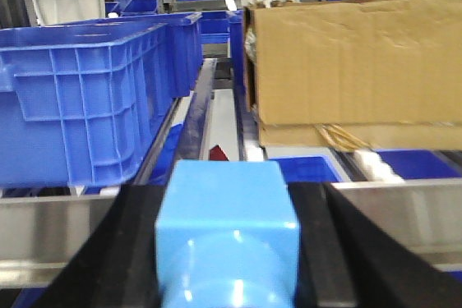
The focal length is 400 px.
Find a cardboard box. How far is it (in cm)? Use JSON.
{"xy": [371, 66], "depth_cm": 51.1}
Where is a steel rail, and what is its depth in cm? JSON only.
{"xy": [43, 234], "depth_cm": 41.9}
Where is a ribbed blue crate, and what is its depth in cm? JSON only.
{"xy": [66, 117], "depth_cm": 45.5}
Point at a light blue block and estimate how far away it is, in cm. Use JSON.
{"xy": [228, 239], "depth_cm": 8.6}
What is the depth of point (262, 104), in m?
0.534
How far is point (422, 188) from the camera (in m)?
0.415
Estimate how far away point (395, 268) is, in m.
0.074
